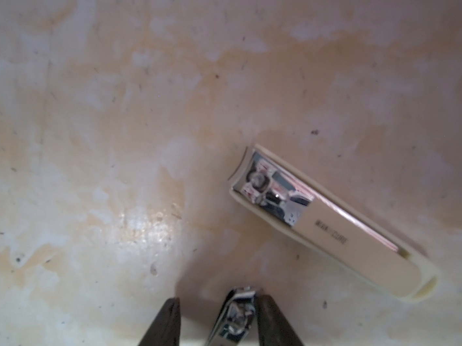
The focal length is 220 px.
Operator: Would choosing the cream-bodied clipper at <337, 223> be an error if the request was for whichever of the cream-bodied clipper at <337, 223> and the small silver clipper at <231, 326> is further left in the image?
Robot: Yes.
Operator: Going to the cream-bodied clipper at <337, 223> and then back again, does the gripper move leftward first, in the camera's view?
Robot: No.
